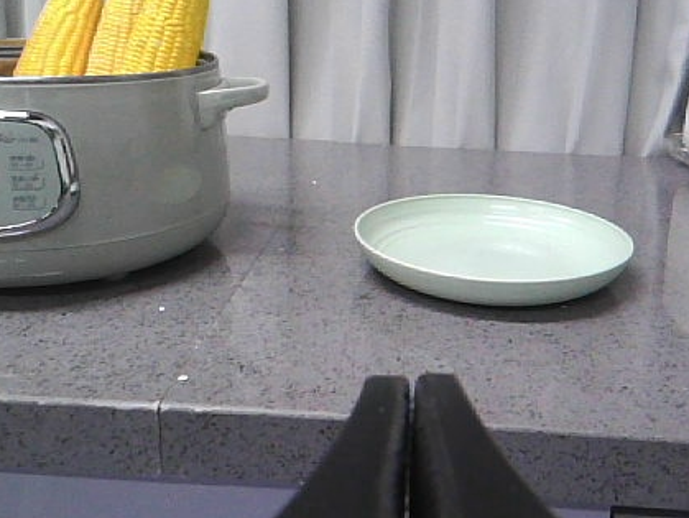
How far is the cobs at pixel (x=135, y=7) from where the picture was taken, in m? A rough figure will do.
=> 0.62 meters.
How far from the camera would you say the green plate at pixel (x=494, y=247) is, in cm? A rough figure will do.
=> 60 centimeters.
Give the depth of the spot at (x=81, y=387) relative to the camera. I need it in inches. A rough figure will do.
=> 17 inches.
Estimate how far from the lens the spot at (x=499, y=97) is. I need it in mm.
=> 962 millimeters.
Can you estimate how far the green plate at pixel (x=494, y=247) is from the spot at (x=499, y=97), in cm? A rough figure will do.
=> 41 centimeters.
